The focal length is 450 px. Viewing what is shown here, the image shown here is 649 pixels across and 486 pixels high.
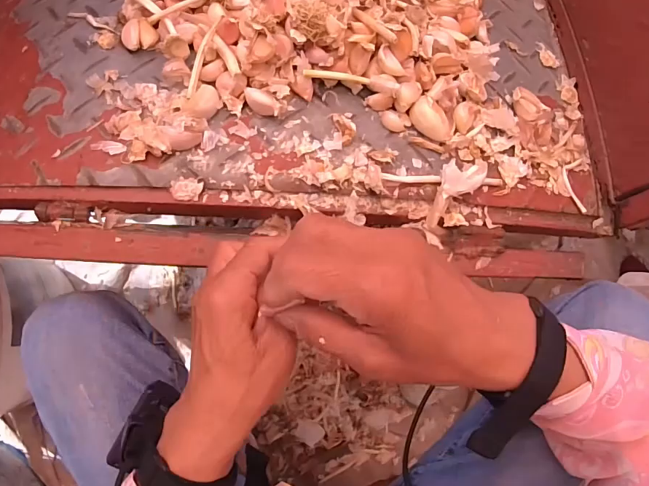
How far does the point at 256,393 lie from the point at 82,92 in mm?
275

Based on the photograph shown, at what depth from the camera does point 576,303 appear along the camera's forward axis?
34.1 cm

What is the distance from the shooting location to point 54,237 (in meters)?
0.278

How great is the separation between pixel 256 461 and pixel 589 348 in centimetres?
32.1

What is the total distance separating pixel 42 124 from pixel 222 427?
272 millimetres

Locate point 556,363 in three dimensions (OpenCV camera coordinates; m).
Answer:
(0.122, 0.062, 0.206)

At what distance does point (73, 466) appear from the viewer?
284mm

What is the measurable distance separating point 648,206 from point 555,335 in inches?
8.16

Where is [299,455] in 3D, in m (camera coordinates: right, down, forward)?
(-0.031, 0.324, 0.631)

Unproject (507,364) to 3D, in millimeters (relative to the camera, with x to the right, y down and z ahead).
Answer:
(90, 58, 200)

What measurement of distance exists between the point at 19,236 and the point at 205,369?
7.11 inches

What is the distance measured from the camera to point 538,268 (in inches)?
14.96

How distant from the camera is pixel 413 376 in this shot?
0.202 metres

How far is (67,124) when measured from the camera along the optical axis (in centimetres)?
30.4

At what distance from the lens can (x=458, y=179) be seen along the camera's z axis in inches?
12.90

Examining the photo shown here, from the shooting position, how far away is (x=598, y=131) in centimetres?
38.1

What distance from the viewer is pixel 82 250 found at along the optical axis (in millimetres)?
284

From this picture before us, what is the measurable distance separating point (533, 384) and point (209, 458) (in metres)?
0.174
